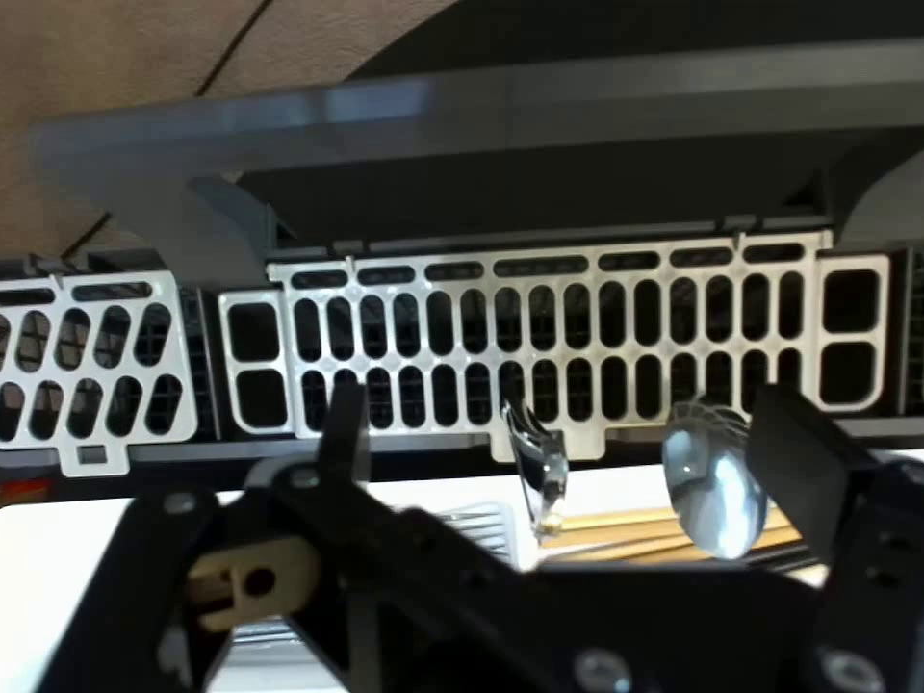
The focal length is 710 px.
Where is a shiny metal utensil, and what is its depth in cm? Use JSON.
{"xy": [541, 460], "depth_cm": 24.5}
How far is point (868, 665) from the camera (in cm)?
6.9
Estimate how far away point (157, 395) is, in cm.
27.2
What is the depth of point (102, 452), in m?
0.276
